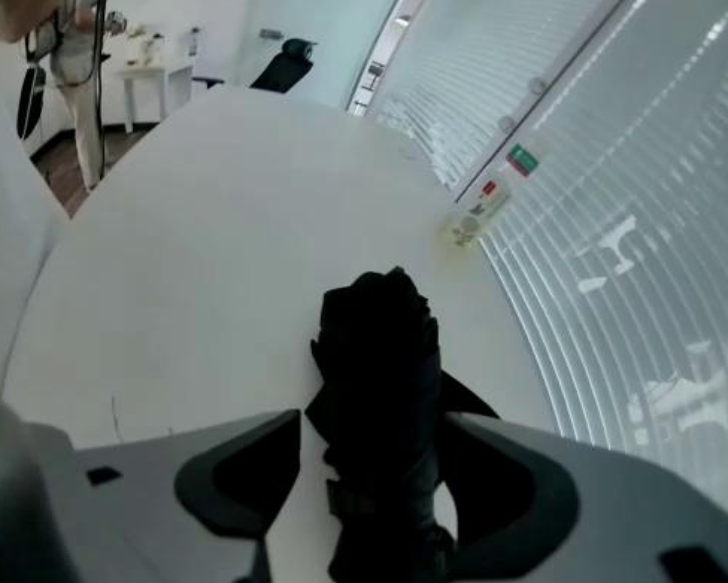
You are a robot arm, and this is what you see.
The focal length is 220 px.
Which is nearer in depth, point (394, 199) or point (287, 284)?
point (287, 284)
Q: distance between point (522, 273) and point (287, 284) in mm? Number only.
378
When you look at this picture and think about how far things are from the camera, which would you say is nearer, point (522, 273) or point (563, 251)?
point (563, 251)
